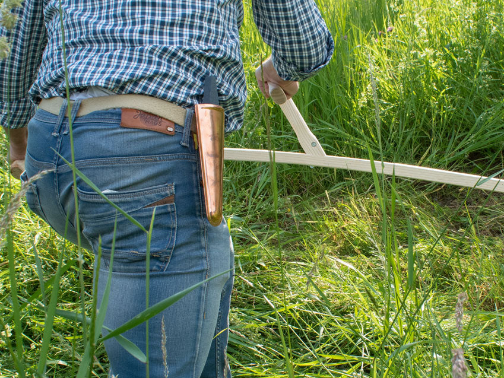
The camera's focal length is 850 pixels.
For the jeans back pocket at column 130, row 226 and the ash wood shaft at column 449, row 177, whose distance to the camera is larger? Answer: I think the ash wood shaft.
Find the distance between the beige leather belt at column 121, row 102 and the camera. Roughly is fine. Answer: Looks like 1.6m.
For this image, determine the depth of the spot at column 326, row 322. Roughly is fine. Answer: Depth: 2.2m.
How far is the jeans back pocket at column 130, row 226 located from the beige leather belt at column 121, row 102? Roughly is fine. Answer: That's roughly 0.2m.
